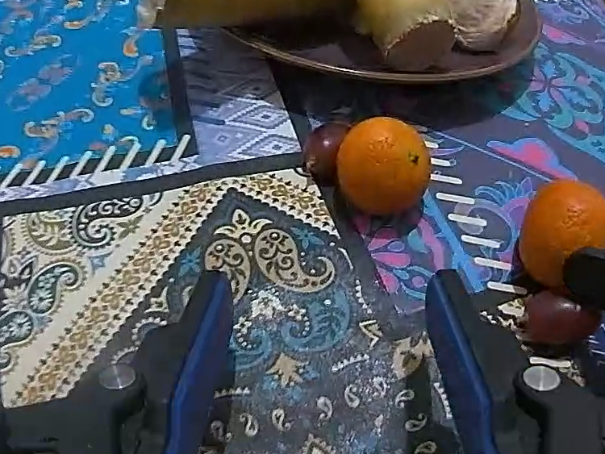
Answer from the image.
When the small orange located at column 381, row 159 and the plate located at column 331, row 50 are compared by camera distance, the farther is the plate.
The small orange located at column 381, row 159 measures 31 millimeters across.
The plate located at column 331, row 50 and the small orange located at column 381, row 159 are 88 millimeters apart.
